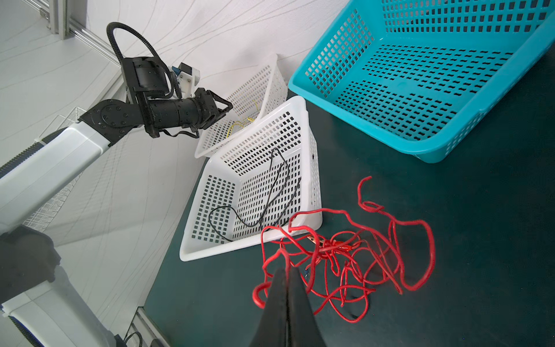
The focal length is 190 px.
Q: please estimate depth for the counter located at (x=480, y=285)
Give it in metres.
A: 0.200 m
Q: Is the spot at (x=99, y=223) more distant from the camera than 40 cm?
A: yes
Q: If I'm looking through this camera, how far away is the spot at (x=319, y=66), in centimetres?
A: 45.5 cm
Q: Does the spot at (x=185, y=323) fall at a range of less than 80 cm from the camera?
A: yes
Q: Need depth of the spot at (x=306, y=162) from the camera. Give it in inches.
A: 11.6 in
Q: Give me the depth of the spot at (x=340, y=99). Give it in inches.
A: 18.4 in
